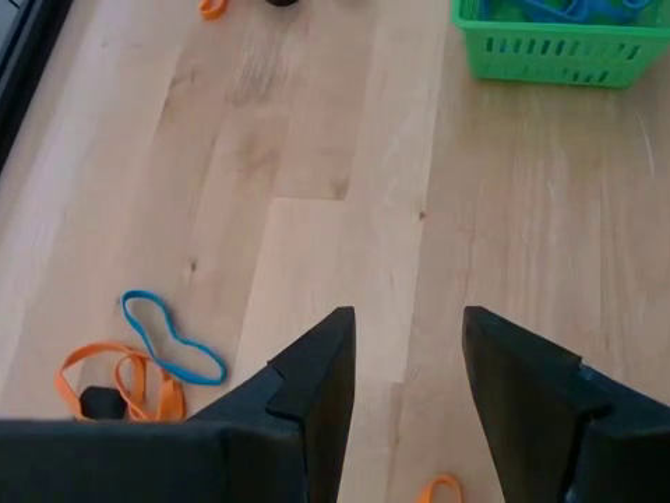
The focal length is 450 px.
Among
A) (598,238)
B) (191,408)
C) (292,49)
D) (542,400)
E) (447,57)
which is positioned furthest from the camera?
(292,49)

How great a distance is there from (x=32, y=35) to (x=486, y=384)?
1.373 feet

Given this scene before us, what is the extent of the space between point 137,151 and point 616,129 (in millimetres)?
300

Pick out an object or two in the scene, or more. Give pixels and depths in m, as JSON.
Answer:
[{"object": "tabletop", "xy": [337, 182], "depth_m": 0.274}]

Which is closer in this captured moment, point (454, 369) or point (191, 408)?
point (454, 369)

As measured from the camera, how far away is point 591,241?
22.8 cm

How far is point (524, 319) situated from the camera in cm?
22.4

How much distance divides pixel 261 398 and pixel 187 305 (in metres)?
0.22

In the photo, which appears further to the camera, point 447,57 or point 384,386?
point 447,57

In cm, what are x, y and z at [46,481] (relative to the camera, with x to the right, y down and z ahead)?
(-2.3, 1.9, 3.8)

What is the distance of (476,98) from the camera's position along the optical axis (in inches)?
10.60

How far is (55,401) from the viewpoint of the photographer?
0.27 meters

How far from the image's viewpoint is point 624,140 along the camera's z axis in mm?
240

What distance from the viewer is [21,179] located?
1.091ft

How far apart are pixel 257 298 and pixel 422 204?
4.26 inches

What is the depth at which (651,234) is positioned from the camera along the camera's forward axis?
8.73 inches

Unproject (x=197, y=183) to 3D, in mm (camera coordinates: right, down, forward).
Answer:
(-87, -43, 297)

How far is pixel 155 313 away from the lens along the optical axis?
27.5 centimetres
